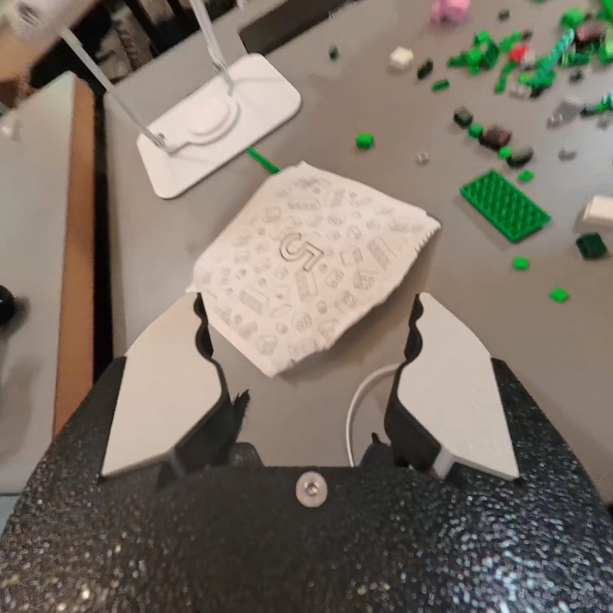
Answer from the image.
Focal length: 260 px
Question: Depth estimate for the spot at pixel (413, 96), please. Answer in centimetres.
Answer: 28.7 cm

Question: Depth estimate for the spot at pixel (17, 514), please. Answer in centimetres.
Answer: 5.0 cm

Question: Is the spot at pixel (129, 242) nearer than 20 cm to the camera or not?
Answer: Nope

